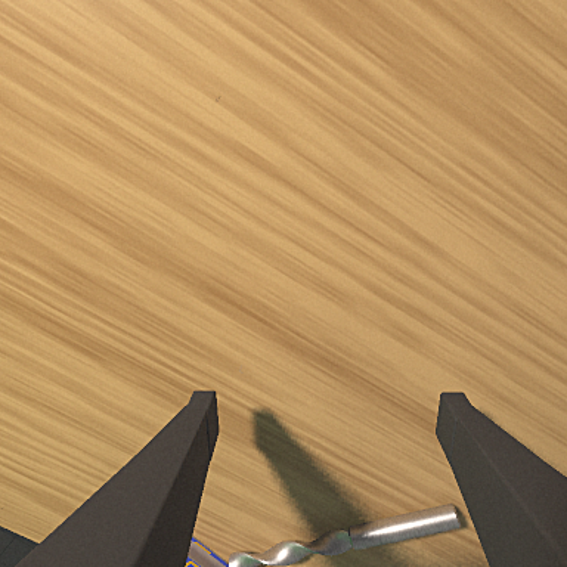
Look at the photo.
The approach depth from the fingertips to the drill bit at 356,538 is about 0.6 in.
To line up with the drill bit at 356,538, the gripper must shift right.
